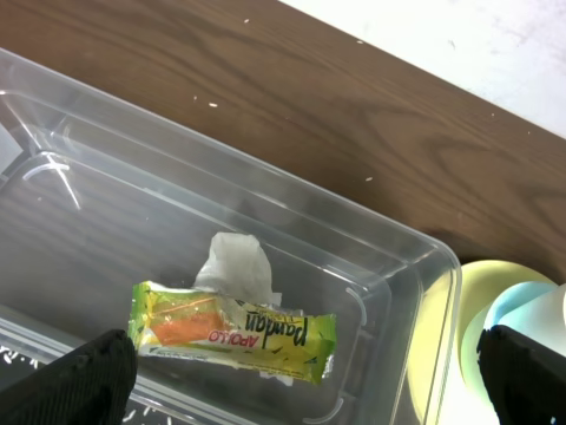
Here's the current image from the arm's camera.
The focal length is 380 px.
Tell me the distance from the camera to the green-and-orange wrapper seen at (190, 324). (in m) 0.242 m
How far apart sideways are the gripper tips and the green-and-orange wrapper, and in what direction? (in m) left: 0.072 m
